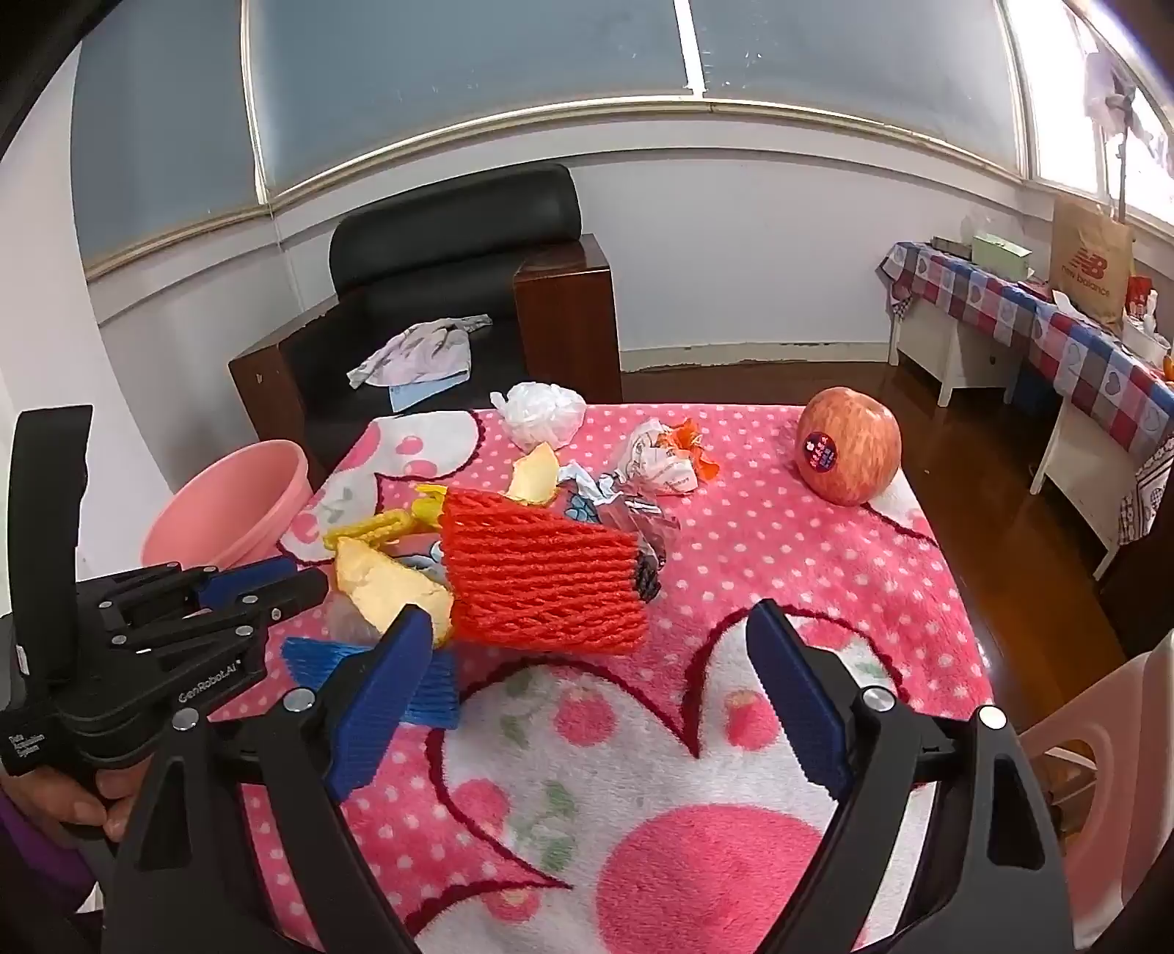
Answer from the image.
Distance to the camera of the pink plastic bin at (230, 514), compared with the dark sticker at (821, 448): farther.
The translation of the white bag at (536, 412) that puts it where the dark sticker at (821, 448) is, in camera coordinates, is 19.6 cm right, 3.3 cm down and 7.6 cm back.
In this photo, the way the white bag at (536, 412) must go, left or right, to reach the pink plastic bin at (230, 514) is left.
